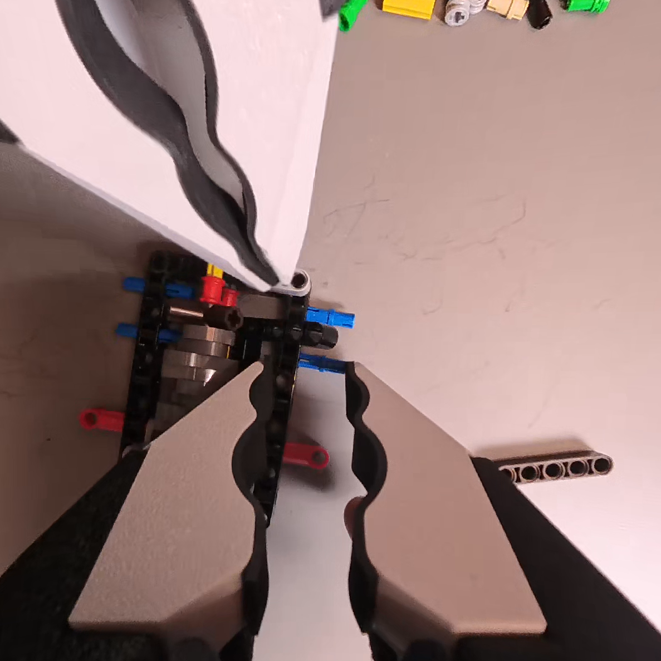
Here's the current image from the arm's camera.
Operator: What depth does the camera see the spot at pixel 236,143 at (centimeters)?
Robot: 9.0 centimeters
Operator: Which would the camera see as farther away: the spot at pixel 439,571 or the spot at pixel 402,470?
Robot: the spot at pixel 402,470
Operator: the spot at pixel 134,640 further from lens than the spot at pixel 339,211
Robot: no
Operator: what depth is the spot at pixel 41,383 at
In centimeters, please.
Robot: 16.0 centimeters
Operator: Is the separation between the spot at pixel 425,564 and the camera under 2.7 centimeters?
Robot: no
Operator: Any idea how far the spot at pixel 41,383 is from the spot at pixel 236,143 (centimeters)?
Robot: 12.6 centimeters
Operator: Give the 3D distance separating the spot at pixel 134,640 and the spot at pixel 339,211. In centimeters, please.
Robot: 14.1 centimeters
